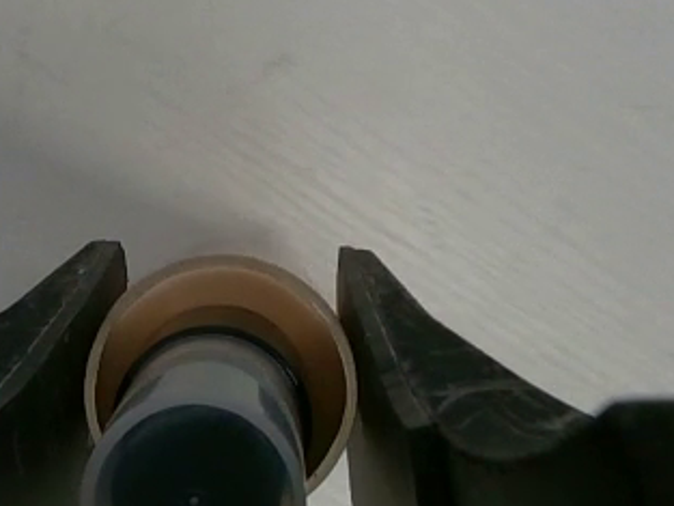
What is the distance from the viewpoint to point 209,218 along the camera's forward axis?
0.595 ft

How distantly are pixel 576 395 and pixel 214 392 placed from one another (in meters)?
0.140

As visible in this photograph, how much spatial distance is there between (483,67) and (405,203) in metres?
0.036

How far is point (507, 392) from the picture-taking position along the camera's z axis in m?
0.091

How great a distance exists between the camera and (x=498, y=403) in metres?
0.087

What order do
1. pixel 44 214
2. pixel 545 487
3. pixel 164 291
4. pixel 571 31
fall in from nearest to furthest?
pixel 545 487 < pixel 164 291 < pixel 44 214 < pixel 571 31

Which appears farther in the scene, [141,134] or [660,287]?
[660,287]

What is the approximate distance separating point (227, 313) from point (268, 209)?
75mm

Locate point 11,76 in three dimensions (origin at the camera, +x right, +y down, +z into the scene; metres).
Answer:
(-0.068, -0.037, 0.169)

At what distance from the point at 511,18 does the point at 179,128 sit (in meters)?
0.080

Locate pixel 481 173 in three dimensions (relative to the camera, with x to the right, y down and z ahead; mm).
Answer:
(32, -18, 195)

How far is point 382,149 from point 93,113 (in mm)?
63

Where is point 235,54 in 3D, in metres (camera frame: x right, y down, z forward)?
(-0.022, -0.043, 0.179)

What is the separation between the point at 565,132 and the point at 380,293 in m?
0.093

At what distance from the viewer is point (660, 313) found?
20.8 centimetres

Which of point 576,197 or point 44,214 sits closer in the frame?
point 44,214

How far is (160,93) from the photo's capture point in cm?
17.6

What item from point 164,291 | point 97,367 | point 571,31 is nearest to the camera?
point 97,367

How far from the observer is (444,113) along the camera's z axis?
19.1 cm

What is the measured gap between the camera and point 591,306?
204 mm

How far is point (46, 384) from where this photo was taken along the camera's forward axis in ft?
0.284

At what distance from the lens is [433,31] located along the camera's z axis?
18.9 centimetres

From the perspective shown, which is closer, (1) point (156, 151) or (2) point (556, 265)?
(1) point (156, 151)
